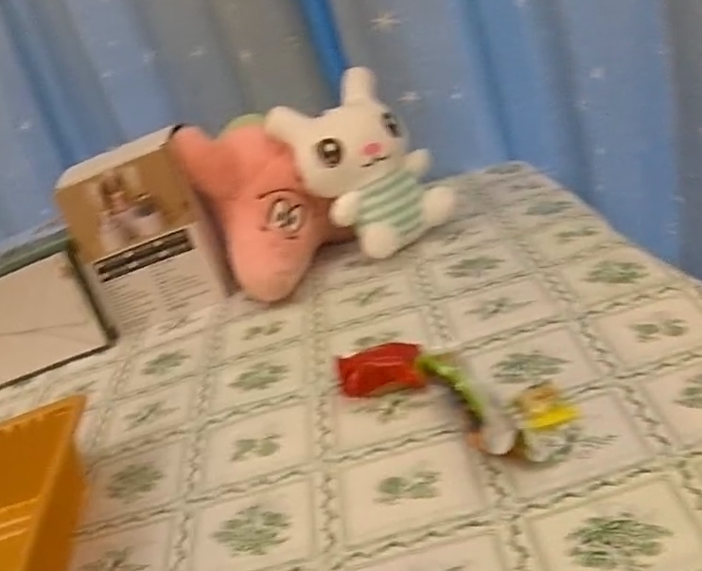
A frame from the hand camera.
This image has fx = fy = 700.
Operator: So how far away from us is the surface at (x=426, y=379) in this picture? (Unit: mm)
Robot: 480
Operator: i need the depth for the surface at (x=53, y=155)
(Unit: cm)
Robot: 104
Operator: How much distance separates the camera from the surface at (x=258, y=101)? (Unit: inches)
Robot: 34
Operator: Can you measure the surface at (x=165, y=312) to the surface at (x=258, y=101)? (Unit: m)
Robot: 0.30
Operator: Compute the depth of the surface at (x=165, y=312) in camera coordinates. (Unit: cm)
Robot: 75
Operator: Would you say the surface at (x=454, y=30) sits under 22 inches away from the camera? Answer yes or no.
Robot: No
